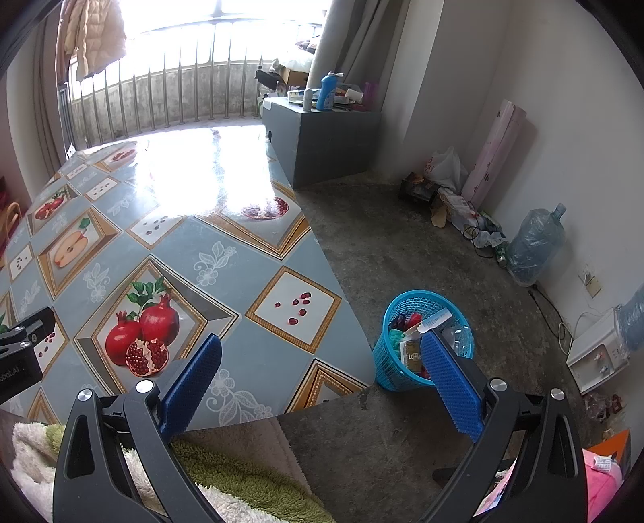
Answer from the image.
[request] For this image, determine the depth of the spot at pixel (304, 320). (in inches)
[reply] 8.4 inches.
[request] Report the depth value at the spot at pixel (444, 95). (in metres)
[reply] 1.011 metres.
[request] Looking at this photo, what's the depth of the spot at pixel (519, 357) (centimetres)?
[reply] 72.7 centimetres.
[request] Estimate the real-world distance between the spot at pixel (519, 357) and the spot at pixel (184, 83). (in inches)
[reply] 117.3 inches.
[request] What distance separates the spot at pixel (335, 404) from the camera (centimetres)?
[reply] 58.8 centimetres.
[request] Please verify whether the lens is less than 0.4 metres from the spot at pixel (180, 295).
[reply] Yes.
